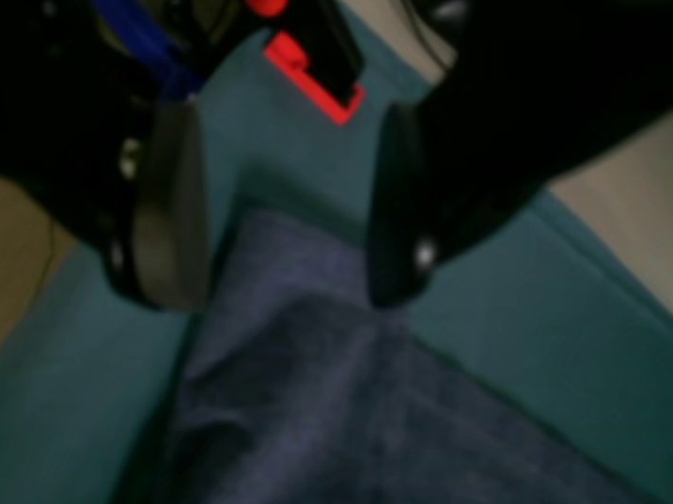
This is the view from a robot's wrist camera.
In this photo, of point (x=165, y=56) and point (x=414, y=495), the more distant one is point (x=165, y=56).
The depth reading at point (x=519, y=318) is 306 millimeters.
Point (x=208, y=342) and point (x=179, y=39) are 201 millimeters apart.
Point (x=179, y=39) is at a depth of 282 millimeters.
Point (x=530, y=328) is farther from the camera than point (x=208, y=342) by 135 millimeters.
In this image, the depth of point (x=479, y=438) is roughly 246 millimeters.
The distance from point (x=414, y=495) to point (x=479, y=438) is 49 millimeters.
